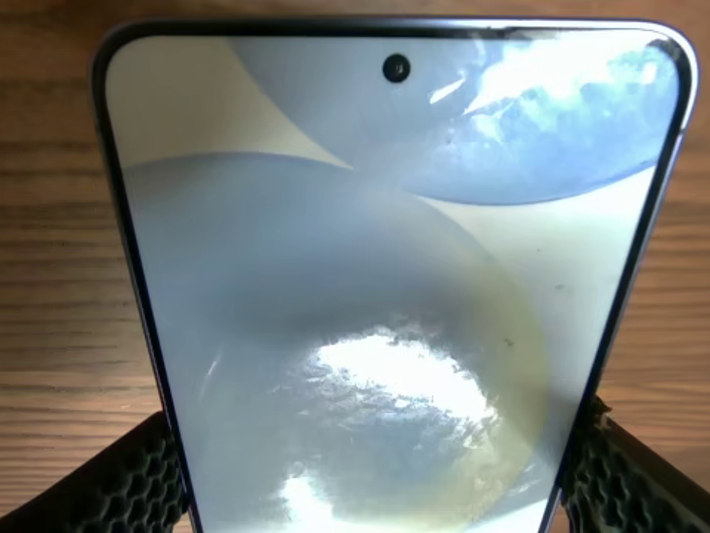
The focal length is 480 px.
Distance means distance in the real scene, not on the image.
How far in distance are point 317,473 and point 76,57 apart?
113 mm

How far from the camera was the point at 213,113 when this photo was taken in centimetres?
6.2

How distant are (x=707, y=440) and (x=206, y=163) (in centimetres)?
36.5

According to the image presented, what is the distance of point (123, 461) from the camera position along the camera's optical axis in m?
0.070

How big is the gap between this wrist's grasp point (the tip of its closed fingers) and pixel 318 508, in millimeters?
16

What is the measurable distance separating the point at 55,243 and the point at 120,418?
0.070 m

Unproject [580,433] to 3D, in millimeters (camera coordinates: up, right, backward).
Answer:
(-31, 42, -89)

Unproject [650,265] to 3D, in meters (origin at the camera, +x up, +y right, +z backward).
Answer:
(0.000, 0.129, -0.209)

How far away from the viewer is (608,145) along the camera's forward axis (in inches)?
2.57

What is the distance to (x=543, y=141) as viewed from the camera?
0.065m

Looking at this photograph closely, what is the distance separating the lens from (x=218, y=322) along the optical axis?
0.249ft

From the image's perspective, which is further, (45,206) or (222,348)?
(45,206)

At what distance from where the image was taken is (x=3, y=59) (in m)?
0.114

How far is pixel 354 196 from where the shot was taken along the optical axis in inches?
2.65

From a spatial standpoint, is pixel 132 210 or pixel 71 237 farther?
pixel 71 237

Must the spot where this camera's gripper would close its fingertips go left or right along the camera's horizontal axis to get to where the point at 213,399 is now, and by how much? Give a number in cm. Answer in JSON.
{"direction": "left", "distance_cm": 2.3}

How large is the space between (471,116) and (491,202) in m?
0.013

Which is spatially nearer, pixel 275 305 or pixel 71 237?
pixel 275 305

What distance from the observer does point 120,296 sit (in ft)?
0.493

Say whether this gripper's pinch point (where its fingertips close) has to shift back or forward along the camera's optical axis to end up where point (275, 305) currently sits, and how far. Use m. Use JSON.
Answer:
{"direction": "back", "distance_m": 0.020}

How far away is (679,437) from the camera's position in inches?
11.50

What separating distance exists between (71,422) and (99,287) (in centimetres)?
5.7

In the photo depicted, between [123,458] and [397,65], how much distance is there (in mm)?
67

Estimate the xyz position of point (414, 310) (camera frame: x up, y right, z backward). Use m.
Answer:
(-0.007, 0.009, -0.076)

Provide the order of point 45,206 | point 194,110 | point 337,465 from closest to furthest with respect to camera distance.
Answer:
point 194,110
point 337,465
point 45,206

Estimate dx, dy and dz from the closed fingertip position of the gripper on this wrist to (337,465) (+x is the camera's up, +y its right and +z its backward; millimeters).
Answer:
(-4, -2, 4)

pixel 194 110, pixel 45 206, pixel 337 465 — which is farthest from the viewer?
pixel 45 206
